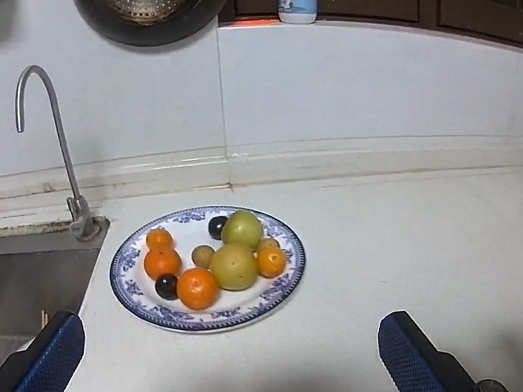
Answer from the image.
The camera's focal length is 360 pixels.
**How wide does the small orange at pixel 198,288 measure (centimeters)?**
Approx. 4.1 cm

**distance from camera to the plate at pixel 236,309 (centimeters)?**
Approx. 33.4 cm

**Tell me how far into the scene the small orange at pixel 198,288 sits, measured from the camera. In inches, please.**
Approx. 13.1 in

